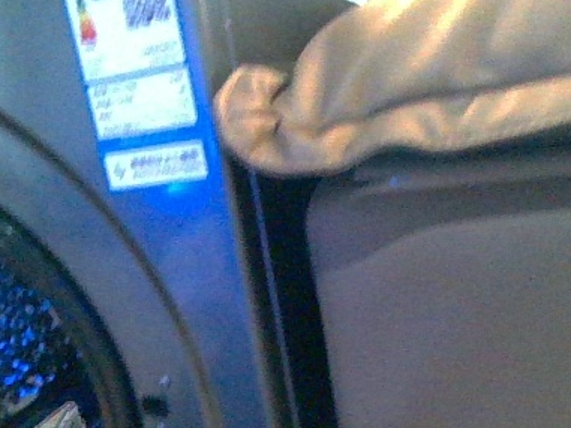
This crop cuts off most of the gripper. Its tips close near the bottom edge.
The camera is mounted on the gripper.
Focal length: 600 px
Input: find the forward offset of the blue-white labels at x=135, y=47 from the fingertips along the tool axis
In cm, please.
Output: 24.3
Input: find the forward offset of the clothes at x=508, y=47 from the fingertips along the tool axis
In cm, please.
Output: 20.1
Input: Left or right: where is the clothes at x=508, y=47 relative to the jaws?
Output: right
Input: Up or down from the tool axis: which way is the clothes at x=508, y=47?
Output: up
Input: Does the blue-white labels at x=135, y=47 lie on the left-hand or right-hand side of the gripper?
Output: left
